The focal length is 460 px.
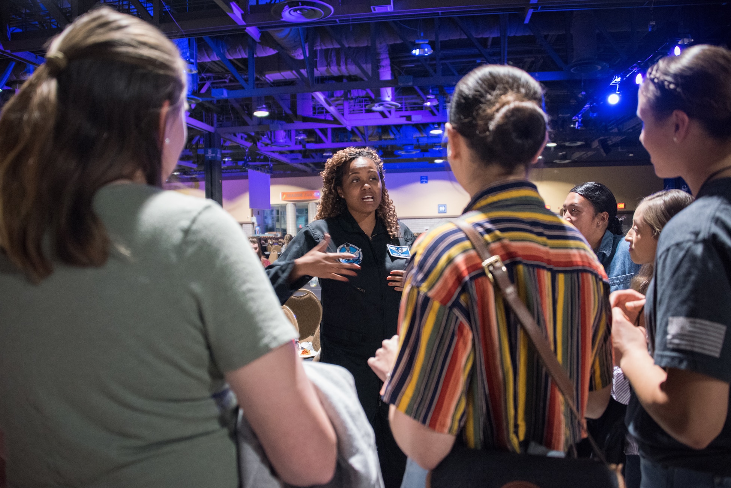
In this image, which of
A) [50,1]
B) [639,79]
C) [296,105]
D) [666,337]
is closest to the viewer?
[666,337]

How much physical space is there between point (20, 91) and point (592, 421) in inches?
88.7

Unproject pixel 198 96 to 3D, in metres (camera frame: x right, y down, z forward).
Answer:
(-3.13, -2.78, 8.70)

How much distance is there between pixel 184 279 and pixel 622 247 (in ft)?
10.5

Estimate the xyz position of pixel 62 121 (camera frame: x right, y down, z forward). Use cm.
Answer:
(-48, -19, 73)

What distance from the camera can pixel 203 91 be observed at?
9.53 metres

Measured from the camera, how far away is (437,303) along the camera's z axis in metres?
0.95

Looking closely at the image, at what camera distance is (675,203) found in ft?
8.23

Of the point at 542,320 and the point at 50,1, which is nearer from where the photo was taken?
the point at 542,320

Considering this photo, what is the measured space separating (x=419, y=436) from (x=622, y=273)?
2.68 meters

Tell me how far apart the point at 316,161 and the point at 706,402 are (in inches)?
592

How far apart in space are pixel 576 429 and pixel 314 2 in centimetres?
470

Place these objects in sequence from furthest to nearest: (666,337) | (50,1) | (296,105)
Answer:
1. (296,105)
2. (50,1)
3. (666,337)

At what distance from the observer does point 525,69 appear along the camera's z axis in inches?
356

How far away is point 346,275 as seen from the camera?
8.11ft

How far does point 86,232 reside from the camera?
69cm

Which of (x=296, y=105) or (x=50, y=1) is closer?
(x=50, y=1)

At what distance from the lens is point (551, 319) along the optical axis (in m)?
1.03

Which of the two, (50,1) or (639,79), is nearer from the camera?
(50,1)

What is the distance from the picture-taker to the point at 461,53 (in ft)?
27.4

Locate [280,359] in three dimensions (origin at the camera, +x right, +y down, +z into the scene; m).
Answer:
(-0.14, 0.18, 0.74)

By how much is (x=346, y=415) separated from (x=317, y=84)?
809 centimetres

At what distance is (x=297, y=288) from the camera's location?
84.8 inches
